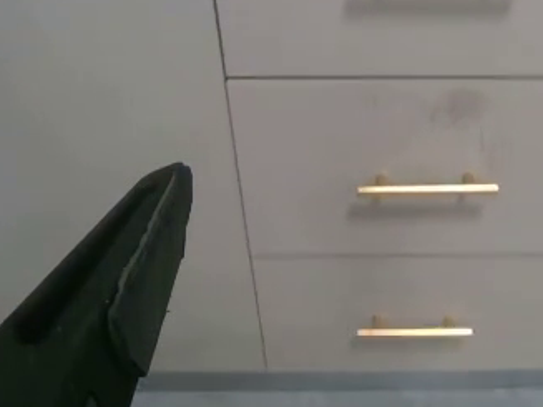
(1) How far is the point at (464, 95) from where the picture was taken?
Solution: Approx. 54.3 cm
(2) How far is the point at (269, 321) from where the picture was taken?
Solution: Approx. 77.1 cm
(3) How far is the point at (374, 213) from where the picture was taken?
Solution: Approx. 64.4 cm
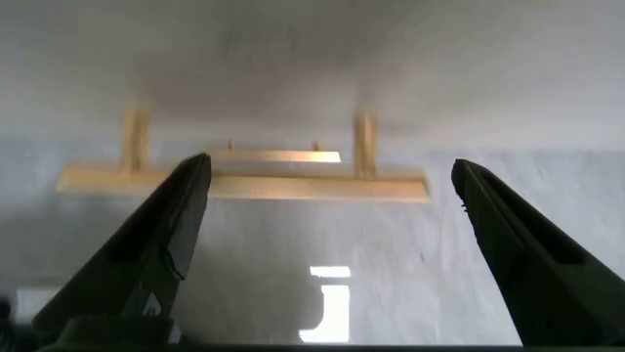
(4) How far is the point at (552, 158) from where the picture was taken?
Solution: Approx. 55.9 cm
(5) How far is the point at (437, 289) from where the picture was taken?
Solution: Approx. 56.4 cm
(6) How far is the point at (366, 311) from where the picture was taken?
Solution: Approx. 55.2 cm
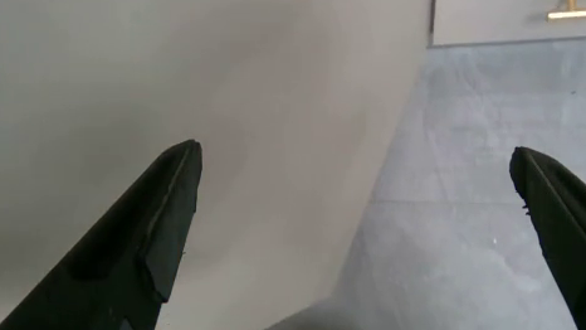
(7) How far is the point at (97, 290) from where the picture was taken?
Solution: Approx. 7.5 cm
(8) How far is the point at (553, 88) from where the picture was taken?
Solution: Approx. 62.6 cm
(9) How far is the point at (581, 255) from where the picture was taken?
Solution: Approx. 8.2 cm
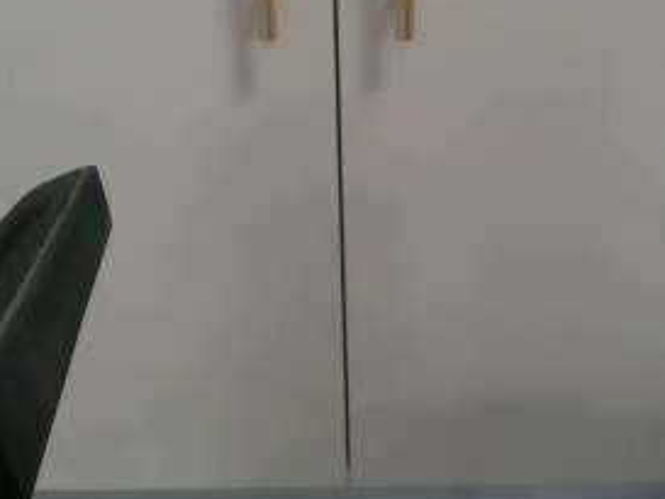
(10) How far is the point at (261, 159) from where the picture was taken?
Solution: Approx. 54.2 cm
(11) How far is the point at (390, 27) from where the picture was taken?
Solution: Approx. 48.5 cm
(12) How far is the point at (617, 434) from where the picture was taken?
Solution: Approx. 70.9 cm
